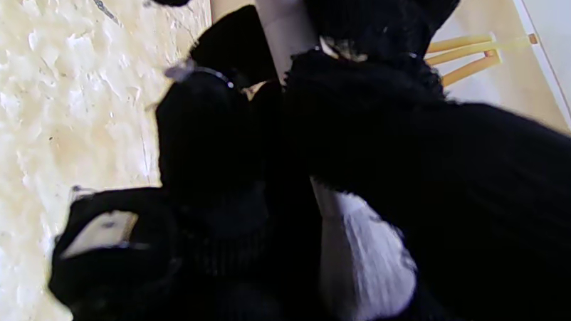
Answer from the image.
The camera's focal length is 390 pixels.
**From the viewpoint of this shot, is point 443,75 under 700 mm away? Write 1 for yes and 0 for no.**
1

**For point 100,71 and point 55,228, which is farther from the camera? Answer in a sentence.**
Point 100,71 is the more distant one.

**Estimate the camera's range to point 32,283. I need it in millimeters. Answer in a sentence.**
The depth is 232 mm.

**Camera-to-point 75,134 range? I need it in millimeters. Tell me briefly.**
Roughly 276 mm.

**checking depth order, point 339,11 or point 6,52 nearer the camera? Answer in a sentence.**
Point 339,11 is closest.

**Give the 3D distance separating point 6,52 and point 443,75. I need it in millimeters. Answer in a sentence.**
My estimate is 401 mm.

**What's the straight distance from point 32,283 over to point 55,228? I need it in millimeters. Tell me briefly.**
Best guess: 33 mm.

